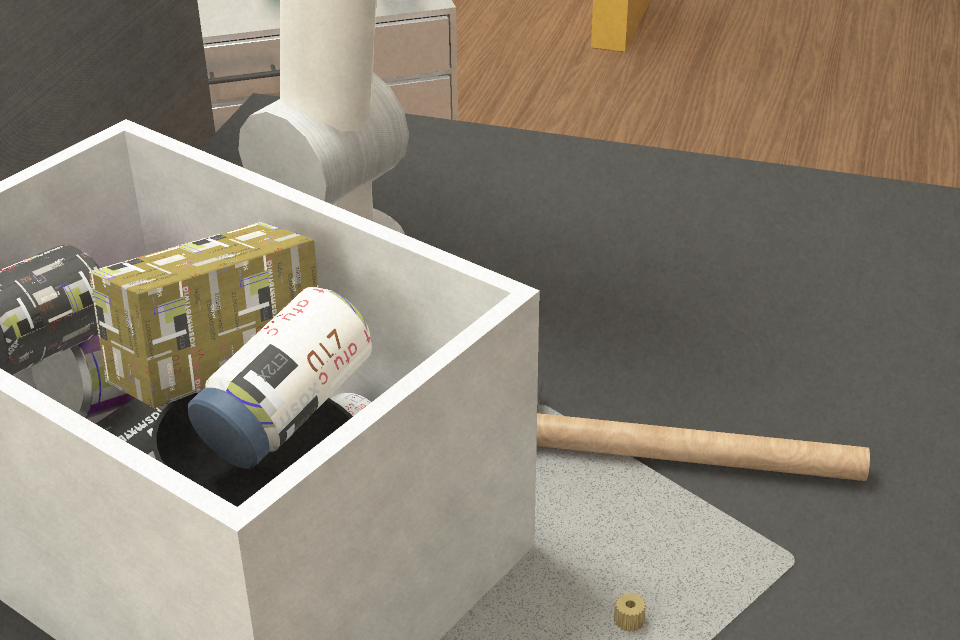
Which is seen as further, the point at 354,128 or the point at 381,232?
the point at 354,128

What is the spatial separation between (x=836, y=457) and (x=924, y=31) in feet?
10.252

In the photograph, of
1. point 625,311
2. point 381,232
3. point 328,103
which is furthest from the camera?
point 625,311

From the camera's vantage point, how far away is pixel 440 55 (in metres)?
2.554

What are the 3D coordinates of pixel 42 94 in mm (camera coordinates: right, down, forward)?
(-401, -207, 1270)

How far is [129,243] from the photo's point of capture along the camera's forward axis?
1.072 metres

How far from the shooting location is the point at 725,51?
12.327ft

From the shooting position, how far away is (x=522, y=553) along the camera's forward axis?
97.2 centimetres

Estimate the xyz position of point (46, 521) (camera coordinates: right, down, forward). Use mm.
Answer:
(-260, 121, 830)

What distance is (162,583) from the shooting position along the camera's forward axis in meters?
0.771

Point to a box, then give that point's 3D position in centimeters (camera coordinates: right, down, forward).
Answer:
[194,307], at (-17.5, -0.8, 85.0)

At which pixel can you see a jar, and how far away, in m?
(280, 377), 0.830 m

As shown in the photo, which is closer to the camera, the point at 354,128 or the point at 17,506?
the point at 17,506

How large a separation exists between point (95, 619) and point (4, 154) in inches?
20.91

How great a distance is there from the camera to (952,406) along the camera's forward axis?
1106 mm

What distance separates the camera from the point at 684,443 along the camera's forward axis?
1036 millimetres

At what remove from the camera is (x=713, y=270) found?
1265 mm

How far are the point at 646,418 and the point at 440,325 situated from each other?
0.256m

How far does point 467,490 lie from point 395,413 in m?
0.123
